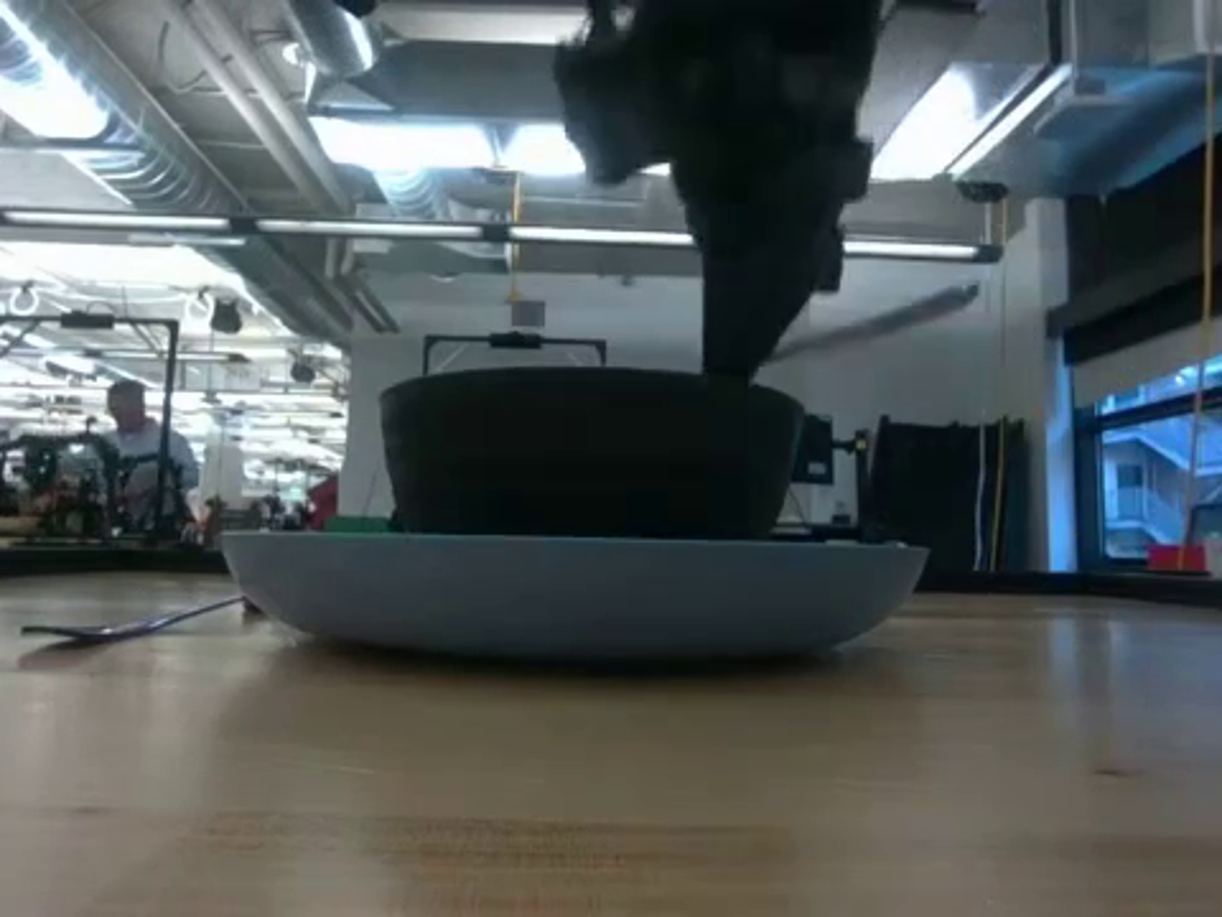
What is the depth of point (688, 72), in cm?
29.0
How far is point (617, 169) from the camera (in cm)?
34.4
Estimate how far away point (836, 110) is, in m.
0.27
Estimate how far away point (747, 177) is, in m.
0.28
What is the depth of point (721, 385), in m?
0.30
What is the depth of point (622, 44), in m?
0.28
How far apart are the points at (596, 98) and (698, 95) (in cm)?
3.8
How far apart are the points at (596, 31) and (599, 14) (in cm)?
0.7
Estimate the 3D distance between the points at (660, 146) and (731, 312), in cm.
8.9
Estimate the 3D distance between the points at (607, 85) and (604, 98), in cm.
0.4
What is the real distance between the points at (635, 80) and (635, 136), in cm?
2.5
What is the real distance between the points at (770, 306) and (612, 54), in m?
0.10
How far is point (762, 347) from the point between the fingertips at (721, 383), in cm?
2.0
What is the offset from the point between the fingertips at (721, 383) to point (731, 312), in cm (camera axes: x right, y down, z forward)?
0.2, -2.4, -0.9
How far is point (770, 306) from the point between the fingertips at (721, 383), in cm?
3.1
